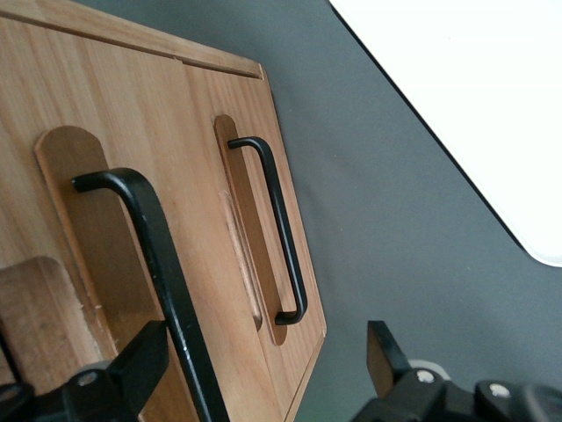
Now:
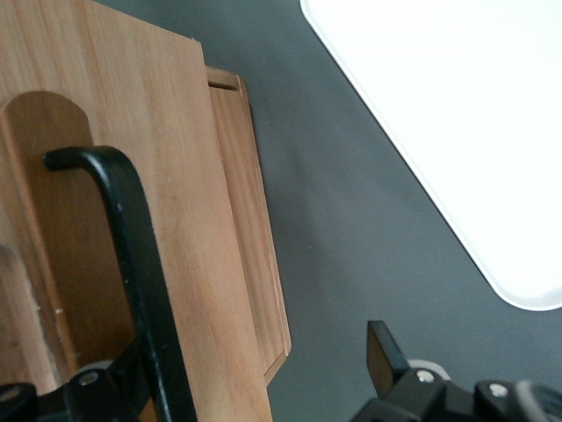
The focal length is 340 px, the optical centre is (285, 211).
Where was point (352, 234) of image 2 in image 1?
[384, 212]
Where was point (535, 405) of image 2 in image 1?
on the gripper
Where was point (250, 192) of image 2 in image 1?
[282, 180]
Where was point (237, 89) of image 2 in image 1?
[261, 77]
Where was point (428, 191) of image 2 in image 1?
[459, 164]
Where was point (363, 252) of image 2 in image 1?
[396, 229]
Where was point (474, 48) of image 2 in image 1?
[501, 23]
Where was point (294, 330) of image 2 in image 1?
[329, 311]
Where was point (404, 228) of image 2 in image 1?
[436, 202]
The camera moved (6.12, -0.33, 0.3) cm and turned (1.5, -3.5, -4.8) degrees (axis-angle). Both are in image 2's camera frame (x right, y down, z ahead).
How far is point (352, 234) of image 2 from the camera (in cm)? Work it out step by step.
Same point in image 1: (384, 212)
Lens distortion: small
Corrected for the turn = (384, 212) rotated by (-1.5, 3.5, 4.8) degrees = (406, 230)
Parallax in x = 406 − 352 = 54 px
Pixels from centre = 406 − 285 = 121 px
Depth = (focal length × move right − pixels from centre × move ahead) / parallax = (340 × 6.12 − 121 × 0.3) / 54 = (2080.8 − 36.3) / 54 = 2044.5 / 54 = 37.9 cm
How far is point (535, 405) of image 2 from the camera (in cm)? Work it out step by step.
Same point in image 1: it moves with the camera, so can't triangulate
Estimated depth ≈ 8.3 cm
